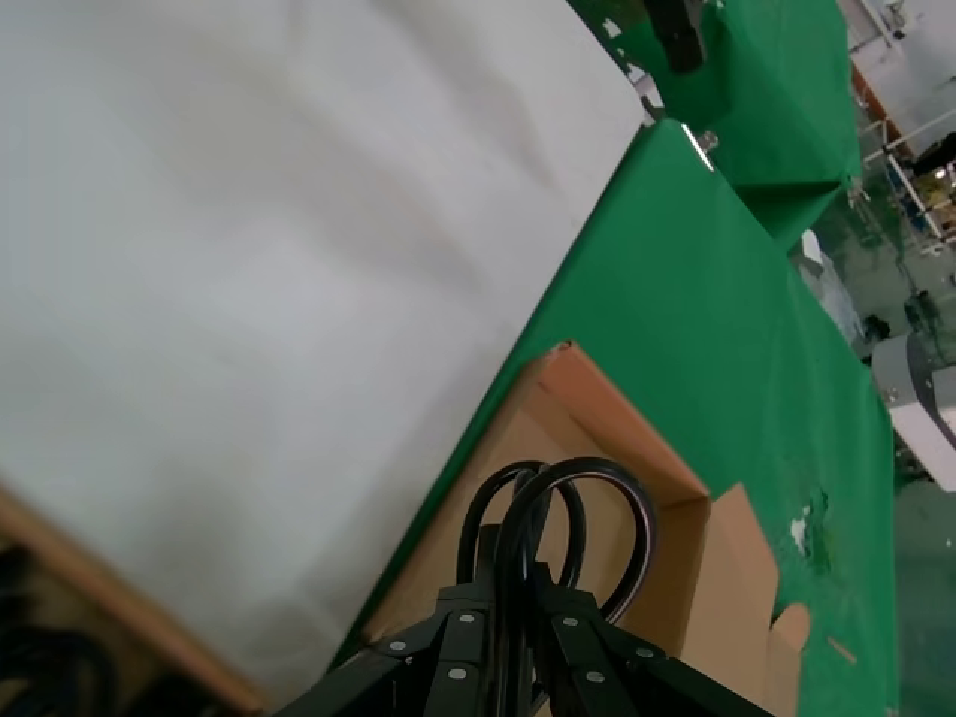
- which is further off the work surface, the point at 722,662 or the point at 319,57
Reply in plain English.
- Of the point at 722,662 and the point at 319,57, the point at 722,662 is higher.
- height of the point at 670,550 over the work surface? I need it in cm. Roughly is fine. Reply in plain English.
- The point at 670,550 is 2 cm above the work surface.
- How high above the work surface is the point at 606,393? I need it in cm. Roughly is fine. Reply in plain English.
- Relative to the work surface, the height of the point at 606,393 is 4 cm.
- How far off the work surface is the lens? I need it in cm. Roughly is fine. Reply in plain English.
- The camera is 31 cm above the work surface.
